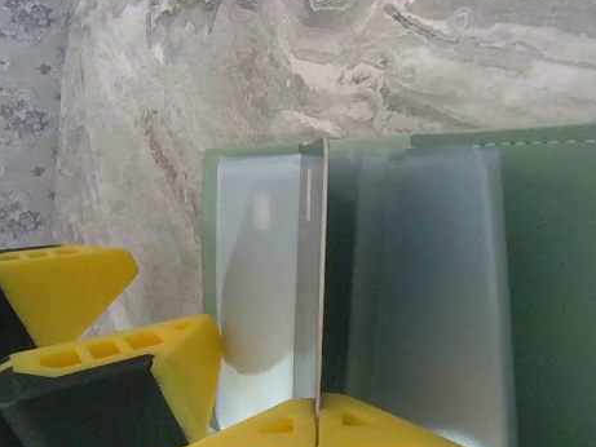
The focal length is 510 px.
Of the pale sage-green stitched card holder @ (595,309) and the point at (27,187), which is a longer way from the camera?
the point at (27,187)
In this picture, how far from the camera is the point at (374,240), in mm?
113 millimetres
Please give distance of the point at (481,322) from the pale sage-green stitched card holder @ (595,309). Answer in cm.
2.0 centimetres
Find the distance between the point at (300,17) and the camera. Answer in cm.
15.5 centimetres
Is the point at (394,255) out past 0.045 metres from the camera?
yes
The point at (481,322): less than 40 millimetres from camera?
no
